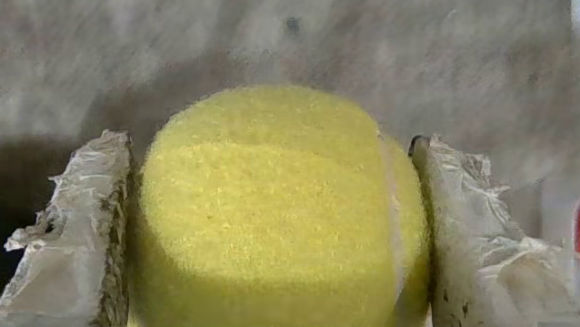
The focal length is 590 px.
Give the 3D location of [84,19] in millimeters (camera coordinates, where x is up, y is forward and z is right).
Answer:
(129, 516, -187)

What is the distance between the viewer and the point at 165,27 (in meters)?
0.52

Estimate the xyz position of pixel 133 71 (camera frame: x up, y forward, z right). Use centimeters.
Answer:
(8.5, 53.3, -14.6)

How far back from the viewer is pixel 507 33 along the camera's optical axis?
0.54 meters

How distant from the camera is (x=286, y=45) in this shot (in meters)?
0.53

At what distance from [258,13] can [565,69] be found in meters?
0.28

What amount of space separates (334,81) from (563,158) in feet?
0.76

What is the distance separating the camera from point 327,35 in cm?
53.2

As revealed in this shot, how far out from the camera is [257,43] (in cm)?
53.1

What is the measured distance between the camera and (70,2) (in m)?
0.51

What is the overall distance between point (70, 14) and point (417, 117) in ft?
1.09

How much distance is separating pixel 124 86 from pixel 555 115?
39.9 centimetres

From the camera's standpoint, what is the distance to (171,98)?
543mm

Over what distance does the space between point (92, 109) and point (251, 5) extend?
0.585ft

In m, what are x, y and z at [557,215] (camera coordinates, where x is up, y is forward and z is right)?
(-0.052, 0.601, 0.259)

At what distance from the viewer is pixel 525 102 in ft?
1.85

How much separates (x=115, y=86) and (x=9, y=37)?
106 millimetres

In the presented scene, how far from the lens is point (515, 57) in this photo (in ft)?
1.81
